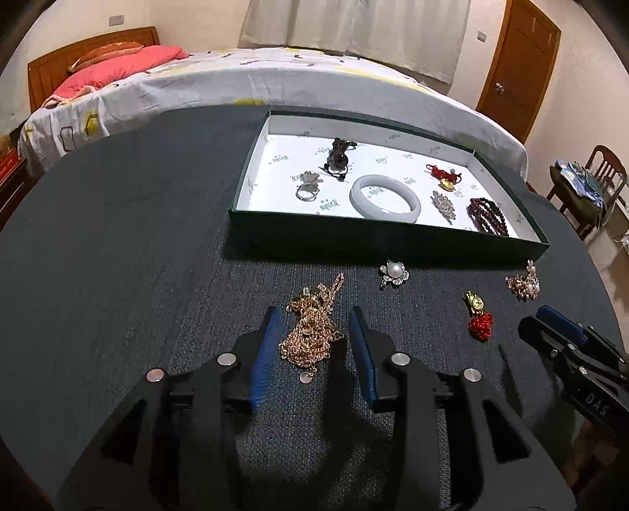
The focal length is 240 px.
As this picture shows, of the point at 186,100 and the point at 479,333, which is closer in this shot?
the point at 479,333

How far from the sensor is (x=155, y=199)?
18.8cm

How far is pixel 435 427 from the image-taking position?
44 millimetres

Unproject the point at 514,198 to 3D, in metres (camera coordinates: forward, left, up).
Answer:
(0.238, -0.268, 0.074)

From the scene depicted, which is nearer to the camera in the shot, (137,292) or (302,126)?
(137,292)

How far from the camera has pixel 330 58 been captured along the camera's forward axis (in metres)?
0.934

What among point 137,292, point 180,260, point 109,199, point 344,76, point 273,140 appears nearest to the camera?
point 137,292

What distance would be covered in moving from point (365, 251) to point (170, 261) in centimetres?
13.9

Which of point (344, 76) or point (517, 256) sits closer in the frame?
point (517, 256)

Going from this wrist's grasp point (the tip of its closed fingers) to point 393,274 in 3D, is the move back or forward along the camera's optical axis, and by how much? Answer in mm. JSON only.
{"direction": "forward", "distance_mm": 31}

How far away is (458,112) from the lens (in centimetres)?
46.0

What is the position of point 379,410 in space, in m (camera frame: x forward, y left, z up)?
(0.063, -0.021, -0.050)

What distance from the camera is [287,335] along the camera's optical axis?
0.429 feet

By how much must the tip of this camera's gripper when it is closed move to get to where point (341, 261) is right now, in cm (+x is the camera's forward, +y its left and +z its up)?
(3.9, -1.9, 2.9)

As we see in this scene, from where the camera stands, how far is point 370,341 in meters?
0.087

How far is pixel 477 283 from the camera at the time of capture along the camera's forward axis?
174 mm

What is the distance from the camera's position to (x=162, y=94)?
43.2 cm

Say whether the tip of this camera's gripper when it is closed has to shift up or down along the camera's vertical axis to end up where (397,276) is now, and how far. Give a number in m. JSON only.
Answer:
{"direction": "up", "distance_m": 0.019}

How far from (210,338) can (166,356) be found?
0.030 metres

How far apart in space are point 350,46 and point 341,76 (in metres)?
1.413

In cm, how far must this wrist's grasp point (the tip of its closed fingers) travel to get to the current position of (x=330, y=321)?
1.4

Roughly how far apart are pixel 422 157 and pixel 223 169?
0.272 metres

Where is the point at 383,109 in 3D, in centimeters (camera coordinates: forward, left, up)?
(47.6, -15.9, 33.5)

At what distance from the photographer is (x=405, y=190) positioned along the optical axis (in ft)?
0.748

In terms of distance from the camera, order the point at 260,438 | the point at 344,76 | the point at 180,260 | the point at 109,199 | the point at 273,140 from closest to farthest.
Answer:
the point at 260,438
the point at 180,260
the point at 109,199
the point at 273,140
the point at 344,76

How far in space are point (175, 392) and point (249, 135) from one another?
0.310 meters

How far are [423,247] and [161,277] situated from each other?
0.189m
